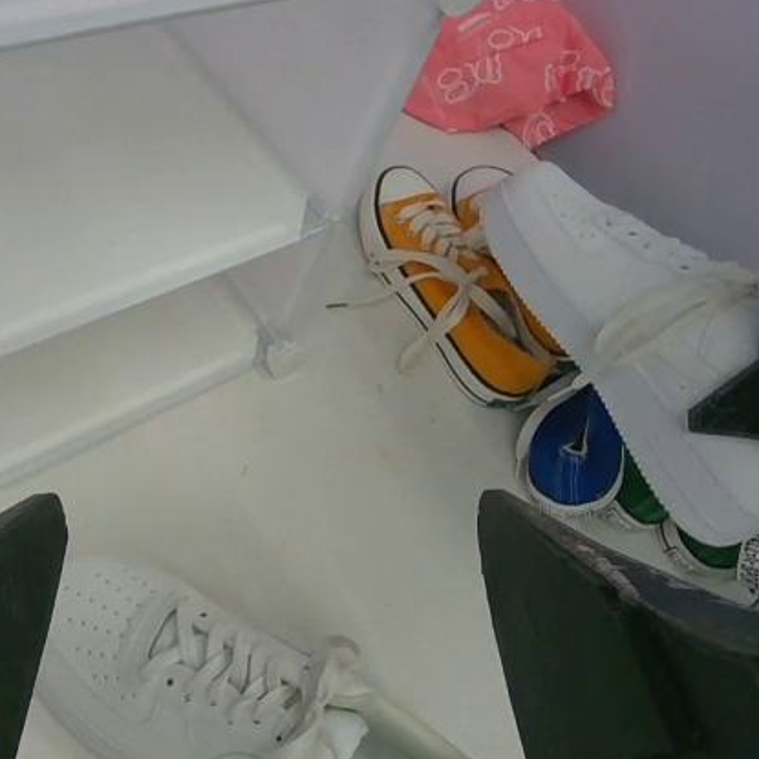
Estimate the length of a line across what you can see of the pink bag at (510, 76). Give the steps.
Actual size ~ 17.3 cm
Edge pixels: (445, 129), (577, 24)
Size in the image = sqrt((577 - 445)**2 + (129 - 24)**2) = 169 px
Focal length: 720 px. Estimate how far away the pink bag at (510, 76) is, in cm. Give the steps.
Distance = focal length * actual size / size in the image = 720 * 17.3 / 169 = 73.7 cm
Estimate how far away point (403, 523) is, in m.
0.531
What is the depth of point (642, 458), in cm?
43.9
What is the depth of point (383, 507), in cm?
53.3
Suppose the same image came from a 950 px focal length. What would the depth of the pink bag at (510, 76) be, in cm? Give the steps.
Distance = focal length * actual size / size in the image = 950 * 17.3 / 169 = 97.2 cm
